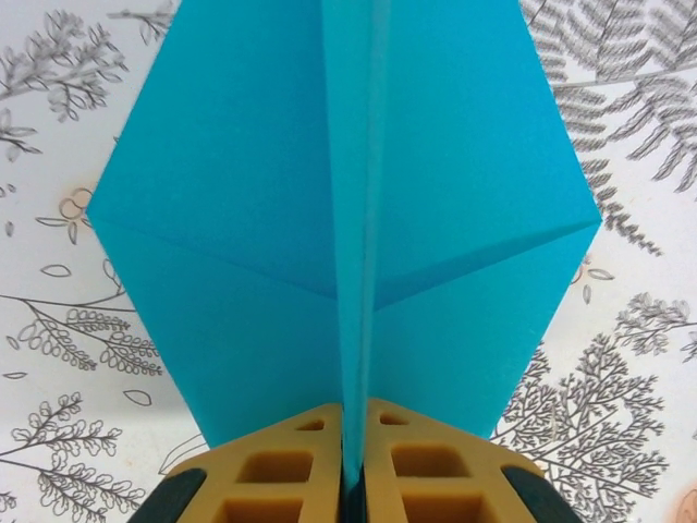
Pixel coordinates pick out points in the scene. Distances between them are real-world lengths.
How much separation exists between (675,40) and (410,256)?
107mm

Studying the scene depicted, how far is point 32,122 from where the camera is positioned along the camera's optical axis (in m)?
0.10

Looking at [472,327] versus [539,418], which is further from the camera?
[539,418]

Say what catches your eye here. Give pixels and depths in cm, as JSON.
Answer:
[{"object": "paper plane", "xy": [241, 218], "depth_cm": 8.2}]

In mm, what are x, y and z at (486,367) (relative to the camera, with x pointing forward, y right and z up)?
(94, 31, -23)

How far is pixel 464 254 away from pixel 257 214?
1.64 inches

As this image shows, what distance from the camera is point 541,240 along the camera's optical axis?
0.286ft

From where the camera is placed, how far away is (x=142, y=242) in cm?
8.3

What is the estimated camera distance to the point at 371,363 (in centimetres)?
9.0

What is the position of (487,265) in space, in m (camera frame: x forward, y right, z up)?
(0.087, 0.029, -0.001)

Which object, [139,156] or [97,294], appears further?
[97,294]

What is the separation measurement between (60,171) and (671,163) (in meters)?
0.16

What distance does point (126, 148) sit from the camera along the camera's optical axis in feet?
0.26

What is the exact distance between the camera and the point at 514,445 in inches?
4.70

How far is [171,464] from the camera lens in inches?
4.32

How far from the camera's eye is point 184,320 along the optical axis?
0.09 metres
